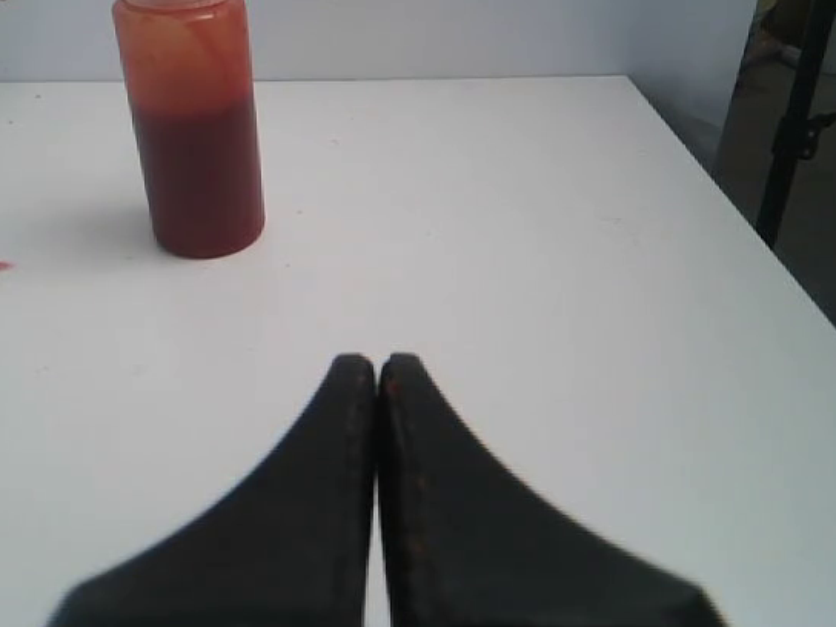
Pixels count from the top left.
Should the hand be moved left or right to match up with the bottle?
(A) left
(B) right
A
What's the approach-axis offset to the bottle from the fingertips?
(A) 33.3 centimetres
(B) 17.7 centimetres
A
